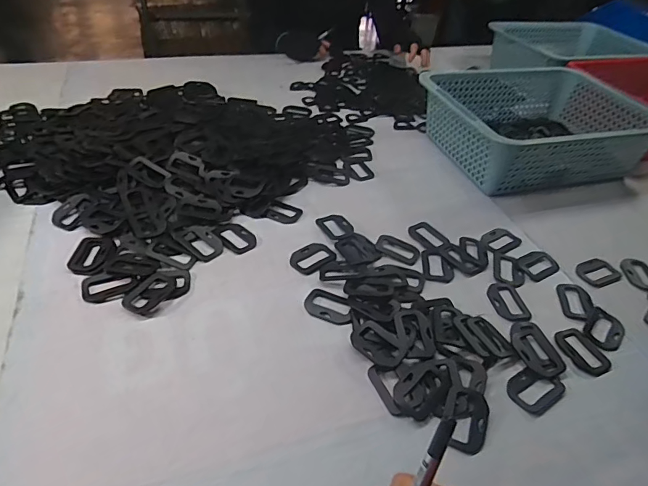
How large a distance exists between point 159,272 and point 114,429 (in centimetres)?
19.8

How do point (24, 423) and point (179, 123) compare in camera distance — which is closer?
point (24, 423)

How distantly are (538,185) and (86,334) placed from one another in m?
0.71

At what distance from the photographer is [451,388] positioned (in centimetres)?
46.0

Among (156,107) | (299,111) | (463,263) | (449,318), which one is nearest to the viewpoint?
(449,318)

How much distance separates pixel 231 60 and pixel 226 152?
527 mm

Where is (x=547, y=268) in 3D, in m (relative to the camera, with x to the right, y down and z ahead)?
(0.315, 0.036, 0.626)

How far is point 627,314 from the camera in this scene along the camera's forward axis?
1.850ft

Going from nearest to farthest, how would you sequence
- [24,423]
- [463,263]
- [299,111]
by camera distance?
[24,423]
[463,263]
[299,111]

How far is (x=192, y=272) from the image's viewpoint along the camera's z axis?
573 millimetres

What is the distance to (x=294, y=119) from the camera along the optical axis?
911mm

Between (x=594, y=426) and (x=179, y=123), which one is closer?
(x=594, y=426)

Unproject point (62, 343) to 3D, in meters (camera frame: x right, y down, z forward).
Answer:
(-0.276, 0.106, 0.486)

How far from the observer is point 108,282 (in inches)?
21.69

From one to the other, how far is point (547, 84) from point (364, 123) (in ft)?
1.35

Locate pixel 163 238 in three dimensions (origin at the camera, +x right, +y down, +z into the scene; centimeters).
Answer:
(-21.2, -0.5, 60.3)

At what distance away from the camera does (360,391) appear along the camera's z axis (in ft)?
1.51

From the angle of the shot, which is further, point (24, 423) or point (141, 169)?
point (141, 169)

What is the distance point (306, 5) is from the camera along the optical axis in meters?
1.35

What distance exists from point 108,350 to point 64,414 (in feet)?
0.25

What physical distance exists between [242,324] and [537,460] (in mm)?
329

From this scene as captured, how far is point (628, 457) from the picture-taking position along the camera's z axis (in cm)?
42.4

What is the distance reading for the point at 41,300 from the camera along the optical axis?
52.6 cm
